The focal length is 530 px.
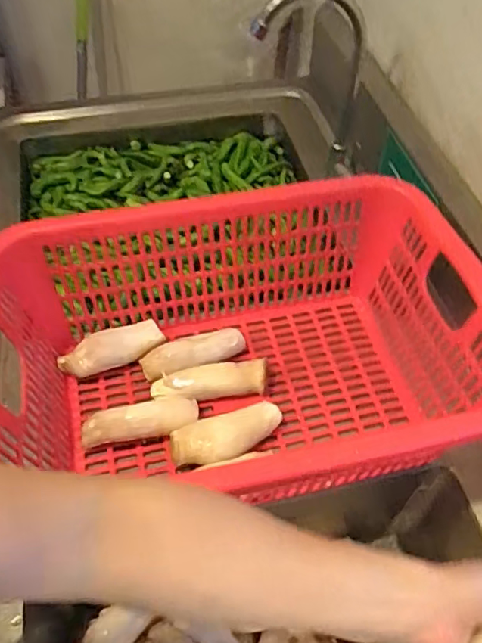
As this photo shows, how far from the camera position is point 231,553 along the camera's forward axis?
0.297 m

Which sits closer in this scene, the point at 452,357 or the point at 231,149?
the point at 452,357

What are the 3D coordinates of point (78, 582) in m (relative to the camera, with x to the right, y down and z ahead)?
(-0.088, 0.141, 0.276)

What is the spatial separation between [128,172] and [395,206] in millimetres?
515

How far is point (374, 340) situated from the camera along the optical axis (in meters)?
0.732

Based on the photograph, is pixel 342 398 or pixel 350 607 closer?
pixel 350 607

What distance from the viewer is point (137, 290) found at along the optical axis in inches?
27.16

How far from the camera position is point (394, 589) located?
1.049 feet

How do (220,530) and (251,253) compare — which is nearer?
(220,530)

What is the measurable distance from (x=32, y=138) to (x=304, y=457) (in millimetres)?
914

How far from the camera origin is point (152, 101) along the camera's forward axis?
1096mm

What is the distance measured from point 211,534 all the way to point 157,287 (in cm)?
44.6

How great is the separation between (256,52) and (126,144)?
1.347 feet

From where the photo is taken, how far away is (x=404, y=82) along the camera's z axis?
86.6cm

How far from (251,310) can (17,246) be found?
0.308m

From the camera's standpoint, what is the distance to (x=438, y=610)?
1.048 feet

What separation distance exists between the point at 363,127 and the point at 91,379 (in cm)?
57.7

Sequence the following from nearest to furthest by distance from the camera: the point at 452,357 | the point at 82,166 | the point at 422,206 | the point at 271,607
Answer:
the point at 271,607
the point at 452,357
the point at 422,206
the point at 82,166

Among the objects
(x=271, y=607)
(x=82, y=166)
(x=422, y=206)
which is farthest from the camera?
(x=82, y=166)

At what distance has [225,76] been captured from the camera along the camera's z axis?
4.450 feet

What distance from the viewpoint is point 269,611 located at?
30.4cm

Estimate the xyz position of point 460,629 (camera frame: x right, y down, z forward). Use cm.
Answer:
(14.5, 20.3, 32.7)

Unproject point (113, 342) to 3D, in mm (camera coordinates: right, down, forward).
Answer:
(-161, 28, 678)
